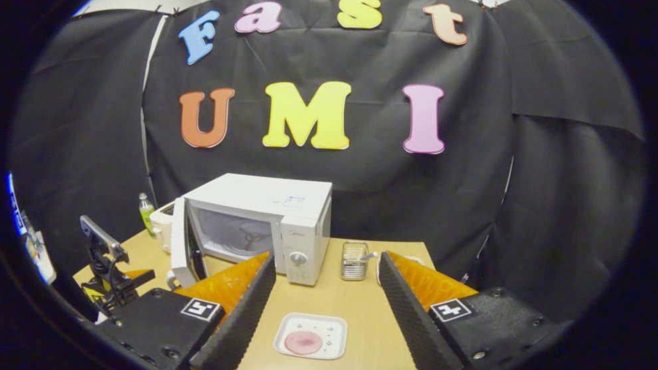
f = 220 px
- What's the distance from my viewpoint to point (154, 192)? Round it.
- about 100 cm
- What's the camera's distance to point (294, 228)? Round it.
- about 47 cm
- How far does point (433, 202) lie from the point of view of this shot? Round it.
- about 82 cm
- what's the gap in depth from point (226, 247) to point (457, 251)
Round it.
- about 26 cm
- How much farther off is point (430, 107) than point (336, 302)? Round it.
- about 22 cm
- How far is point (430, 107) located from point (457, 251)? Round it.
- about 77 cm
